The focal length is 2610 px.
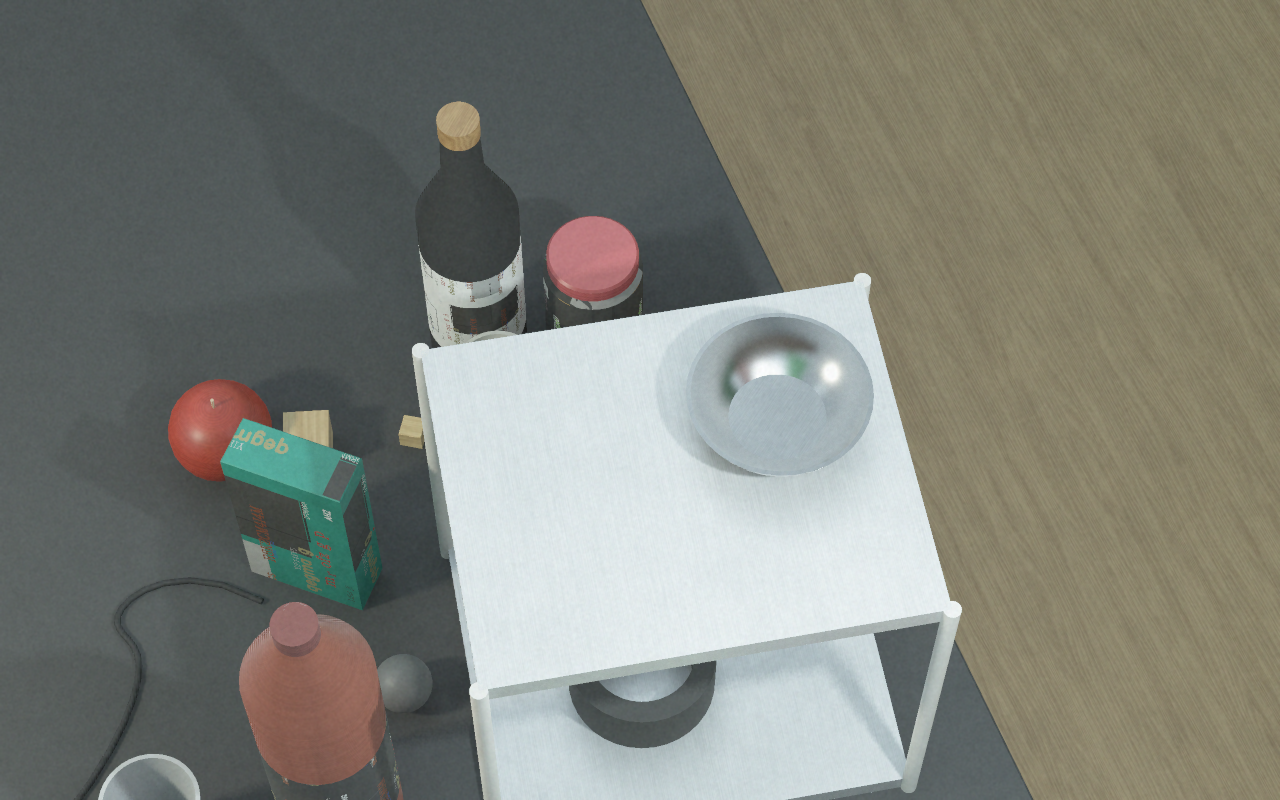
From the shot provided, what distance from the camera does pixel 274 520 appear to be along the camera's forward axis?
6.122 ft

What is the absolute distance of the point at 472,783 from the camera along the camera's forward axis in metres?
1.881

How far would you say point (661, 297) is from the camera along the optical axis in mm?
2088

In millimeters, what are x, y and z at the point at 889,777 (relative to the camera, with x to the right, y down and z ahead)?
(179, 271, 1868)

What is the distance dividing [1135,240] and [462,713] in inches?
48.68

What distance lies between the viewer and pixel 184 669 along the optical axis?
6.316ft

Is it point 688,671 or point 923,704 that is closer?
point 923,704

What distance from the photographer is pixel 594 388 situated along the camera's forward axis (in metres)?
1.701

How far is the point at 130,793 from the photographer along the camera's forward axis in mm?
1818

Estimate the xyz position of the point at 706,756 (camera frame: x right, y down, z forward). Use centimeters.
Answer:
(4.8, 25.7, 187.5)

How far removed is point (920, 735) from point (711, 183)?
558 mm

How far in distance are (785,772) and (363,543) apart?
1.137ft

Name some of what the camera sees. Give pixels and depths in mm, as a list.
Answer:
- box (303, 513): 1836 mm

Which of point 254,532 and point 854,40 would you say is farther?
point 854,40

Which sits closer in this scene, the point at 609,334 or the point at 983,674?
the point at 609,334

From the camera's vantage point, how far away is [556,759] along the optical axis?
73.77 inches

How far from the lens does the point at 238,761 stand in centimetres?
188.9

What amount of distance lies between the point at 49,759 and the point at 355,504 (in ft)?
0.982
